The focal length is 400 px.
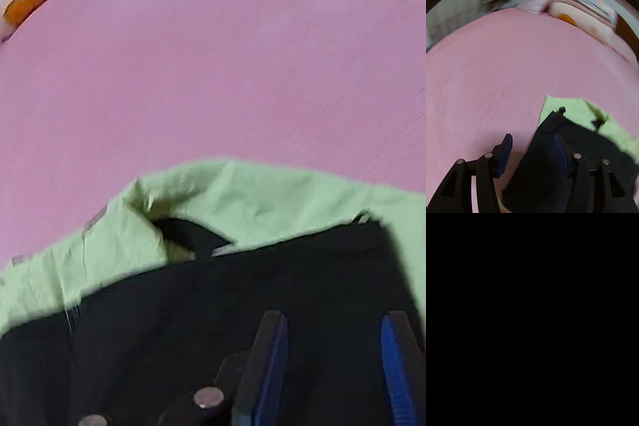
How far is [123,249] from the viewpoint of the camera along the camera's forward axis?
305 mm

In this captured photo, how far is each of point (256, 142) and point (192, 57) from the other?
0.550 feet

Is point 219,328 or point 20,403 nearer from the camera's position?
point 219,328

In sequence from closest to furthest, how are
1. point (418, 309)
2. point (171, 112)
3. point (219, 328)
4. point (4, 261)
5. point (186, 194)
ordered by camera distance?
point (418, 309)
point (219, 328)
point (186, 194)
point (171, 112)
point (4, 261)

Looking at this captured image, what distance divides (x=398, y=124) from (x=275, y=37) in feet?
0.56

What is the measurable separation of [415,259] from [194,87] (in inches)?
11.14

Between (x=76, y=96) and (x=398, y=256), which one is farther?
(x=76, y=96)

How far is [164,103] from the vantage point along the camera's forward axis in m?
0.41

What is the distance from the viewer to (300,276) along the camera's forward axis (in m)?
0.23

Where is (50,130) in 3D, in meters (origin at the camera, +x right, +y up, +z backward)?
(-0.257, 0.122, -0.561)

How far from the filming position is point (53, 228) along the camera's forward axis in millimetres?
453

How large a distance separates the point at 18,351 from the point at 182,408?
0.35 metres

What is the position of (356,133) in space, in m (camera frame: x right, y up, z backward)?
(0.104, 0.059, -0.271)

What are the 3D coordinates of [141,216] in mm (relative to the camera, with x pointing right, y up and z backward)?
(-55, -3, -301)

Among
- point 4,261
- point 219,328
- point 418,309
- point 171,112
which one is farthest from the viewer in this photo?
point 4,261

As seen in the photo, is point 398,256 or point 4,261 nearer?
point 398,256

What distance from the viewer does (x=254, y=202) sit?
28.9cm

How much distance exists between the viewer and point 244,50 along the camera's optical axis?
0.38m

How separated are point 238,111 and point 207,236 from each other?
12.1 centimetres

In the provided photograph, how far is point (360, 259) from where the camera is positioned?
222 millimetres

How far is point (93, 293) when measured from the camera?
312mm

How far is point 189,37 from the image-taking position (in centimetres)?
44.3

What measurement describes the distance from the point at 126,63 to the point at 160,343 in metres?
0.39
